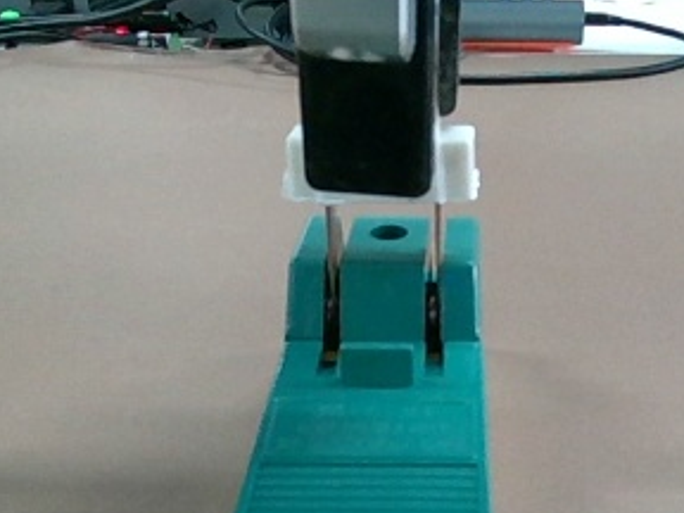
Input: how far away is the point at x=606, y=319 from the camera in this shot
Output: Around 0.266 m.
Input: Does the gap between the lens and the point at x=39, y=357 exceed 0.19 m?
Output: yep
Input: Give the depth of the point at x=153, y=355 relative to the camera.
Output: Depth: 0.264 m.
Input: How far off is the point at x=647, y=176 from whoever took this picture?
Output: About 0.379 m.
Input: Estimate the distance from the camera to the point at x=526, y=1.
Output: The camera is 0.638 m from the point at x=526, y=1.
